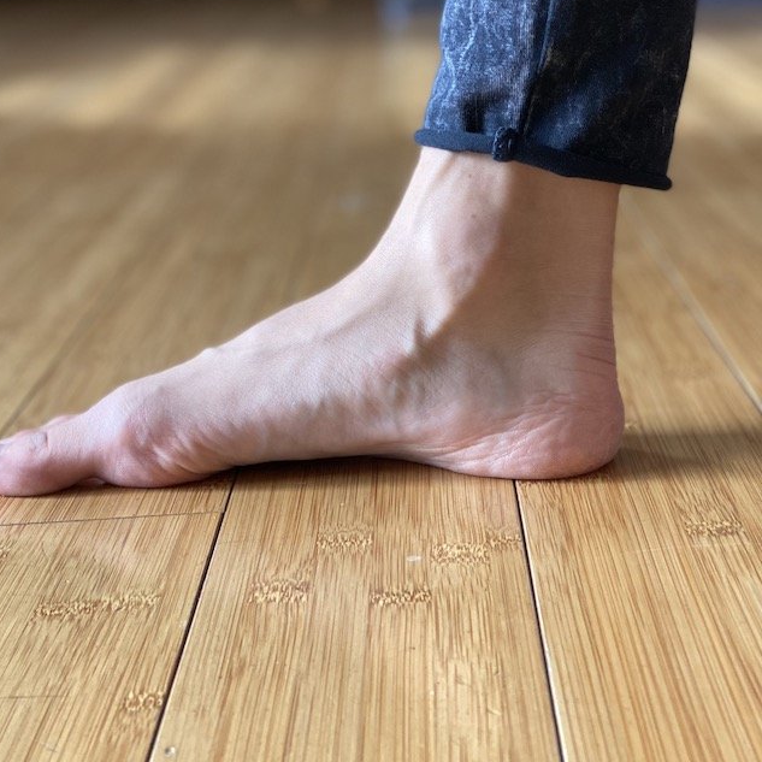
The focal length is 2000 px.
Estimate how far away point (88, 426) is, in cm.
68.0
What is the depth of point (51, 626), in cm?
58.5
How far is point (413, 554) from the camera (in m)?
0.616
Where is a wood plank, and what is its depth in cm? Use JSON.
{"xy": [362, 625], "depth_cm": 57.5}
